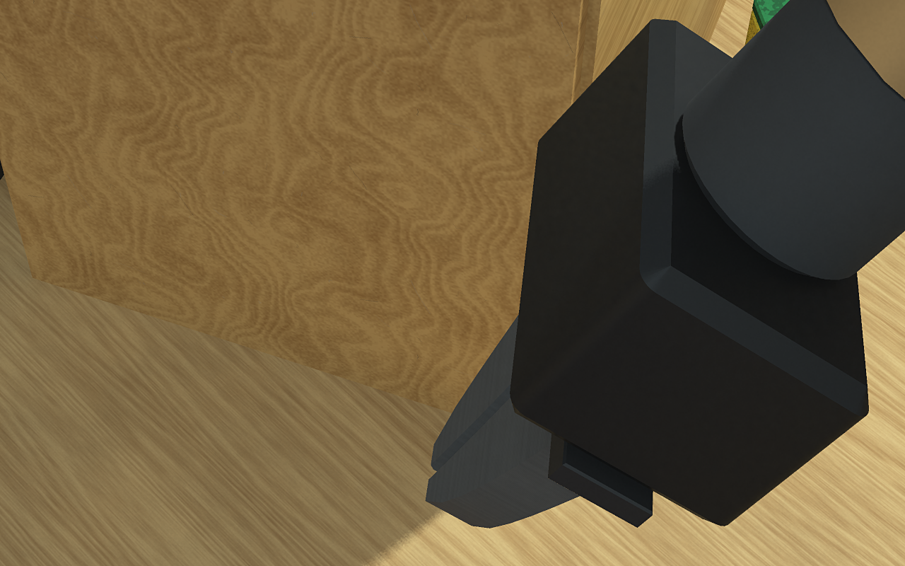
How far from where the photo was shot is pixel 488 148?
56.5 cm

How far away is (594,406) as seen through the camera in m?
0.372

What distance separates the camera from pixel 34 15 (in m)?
0.595

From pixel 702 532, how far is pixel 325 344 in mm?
151

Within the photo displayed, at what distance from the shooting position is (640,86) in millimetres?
401

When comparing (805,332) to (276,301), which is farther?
(276,301)

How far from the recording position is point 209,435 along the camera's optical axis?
68.1 cm

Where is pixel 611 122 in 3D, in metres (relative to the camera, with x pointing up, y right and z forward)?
(0.035, 0.034, 0.405)

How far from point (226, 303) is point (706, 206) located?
13.45 inches

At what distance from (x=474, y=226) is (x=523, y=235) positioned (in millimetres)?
17

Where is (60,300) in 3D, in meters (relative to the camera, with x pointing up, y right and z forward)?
(-0.007, -0.150, 0.717)

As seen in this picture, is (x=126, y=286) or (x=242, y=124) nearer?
(x=242, y=124)

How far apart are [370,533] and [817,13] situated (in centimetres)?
34.8

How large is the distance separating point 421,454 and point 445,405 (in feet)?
0.069

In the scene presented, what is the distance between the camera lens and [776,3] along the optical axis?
0.762 m

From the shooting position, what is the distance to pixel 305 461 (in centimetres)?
67.5

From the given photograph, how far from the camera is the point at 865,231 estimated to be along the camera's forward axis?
36.6 cm

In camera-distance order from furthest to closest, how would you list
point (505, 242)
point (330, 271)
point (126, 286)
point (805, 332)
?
point (126, 286)
point (330, 271)
point (505, 242)
point (805, 332)

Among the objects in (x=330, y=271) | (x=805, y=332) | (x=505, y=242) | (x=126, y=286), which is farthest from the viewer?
(x=126, y=286)

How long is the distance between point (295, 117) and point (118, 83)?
0.064 meters

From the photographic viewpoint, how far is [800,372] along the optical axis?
36.2 centimetres

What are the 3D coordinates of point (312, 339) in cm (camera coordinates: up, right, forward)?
(-2.1, -5.1, 68.4)

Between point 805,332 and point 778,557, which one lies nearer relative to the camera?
point 805,332
